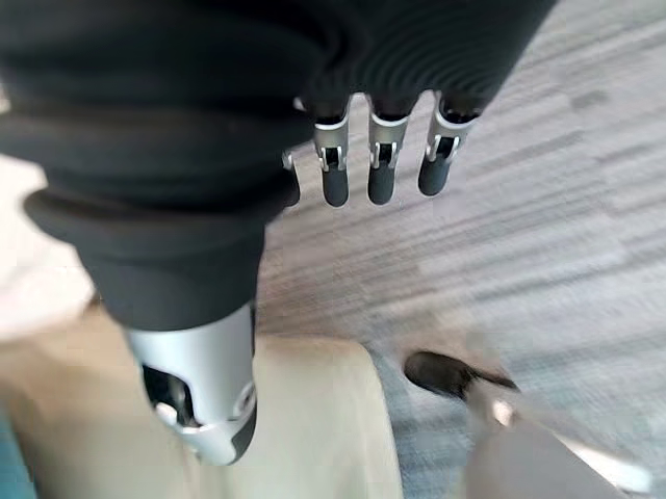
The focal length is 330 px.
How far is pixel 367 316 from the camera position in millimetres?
606

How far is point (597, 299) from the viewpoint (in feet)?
1.637

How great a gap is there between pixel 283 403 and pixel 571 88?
70.5cm

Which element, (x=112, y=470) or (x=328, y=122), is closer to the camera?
(x=328, y=122)

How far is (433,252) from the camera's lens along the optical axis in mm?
593

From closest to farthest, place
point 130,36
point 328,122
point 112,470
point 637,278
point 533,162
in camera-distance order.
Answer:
point 130,36 < point 328,122 < point 112,470 < point 637,278 < point 533,162

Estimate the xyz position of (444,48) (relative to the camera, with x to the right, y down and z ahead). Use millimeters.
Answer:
(26, -44, 67)

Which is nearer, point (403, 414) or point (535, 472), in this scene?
point (535, 472)

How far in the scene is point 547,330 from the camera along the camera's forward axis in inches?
20.16

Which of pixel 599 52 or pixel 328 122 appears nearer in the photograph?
pixel 328 122

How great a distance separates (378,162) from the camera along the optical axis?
0.180 m

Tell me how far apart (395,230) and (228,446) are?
1.835ft

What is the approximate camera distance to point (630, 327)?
1.569 ft

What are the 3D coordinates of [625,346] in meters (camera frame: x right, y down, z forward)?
(0.448, 0.118, 0.476)

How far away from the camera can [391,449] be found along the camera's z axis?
51.7 centimetres

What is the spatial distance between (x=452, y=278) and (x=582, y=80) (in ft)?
1.361

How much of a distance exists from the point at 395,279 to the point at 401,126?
47.0cm

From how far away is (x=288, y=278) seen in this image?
677 mm

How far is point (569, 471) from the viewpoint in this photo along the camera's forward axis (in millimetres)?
188

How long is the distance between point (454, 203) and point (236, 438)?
1.928 ft

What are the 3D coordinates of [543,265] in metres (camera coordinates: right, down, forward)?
(0.365, 0.000, 0.533)

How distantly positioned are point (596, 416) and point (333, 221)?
0.520m

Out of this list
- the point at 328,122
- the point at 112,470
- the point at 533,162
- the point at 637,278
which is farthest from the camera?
the point at 533,162
